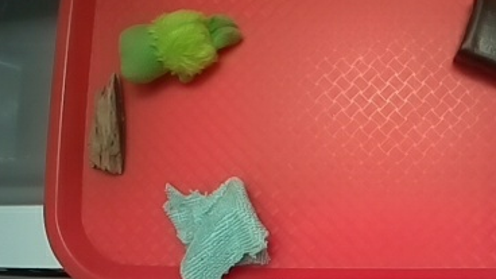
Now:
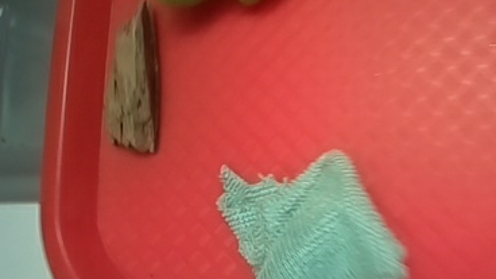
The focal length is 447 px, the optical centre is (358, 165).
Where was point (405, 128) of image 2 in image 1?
[279, 163]
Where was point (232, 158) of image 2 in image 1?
[173, 178]
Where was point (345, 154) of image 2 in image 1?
[240, 179]
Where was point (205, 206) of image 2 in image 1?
[155, 208]
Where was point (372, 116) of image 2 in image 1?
[260, 155]
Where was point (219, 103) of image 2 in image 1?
[164, 143]
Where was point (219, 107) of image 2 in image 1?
[164, 145]
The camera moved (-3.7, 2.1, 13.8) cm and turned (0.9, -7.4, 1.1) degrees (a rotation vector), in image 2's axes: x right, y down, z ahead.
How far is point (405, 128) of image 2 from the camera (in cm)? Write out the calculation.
In image 1: (279, 163)
Lens distortion: small
With the camera's turn undone = (279, 163) rotated by (-0.9, 7.4, -1.1) degrees = (338, 171)
Shift in x = 338 - 405 = -67 px
Pixels from centre = 338 - 358 = -20 px
Depth = (focal length * move right - pixels from centre * move ahead) / shift = (447 * (-3.7) - (-20) * 13.8) / (-67) = (-1653.9 - (-276)) / (-67) = -1377.9 / (-67) = 20.6 cm
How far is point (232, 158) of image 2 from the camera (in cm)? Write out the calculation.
In image 1: (173, 178)
Lens distortion: small
With the camera's turn undone = (173, 178) rotated by (-0.9, 7.4, -1.1) degrees = (238, 187)
Shift in y = 187 - 158 = 29 px
Pixels from centre = 187 - 165 = 22 px
Depth = (focal length * move down - pixels from centre * move ahead) / shift = (447 * 2.1 - 22 * 13.8) / 29 = (938.7 - 303.6) / 29 = 635.1 / 29 = 21.9 cm
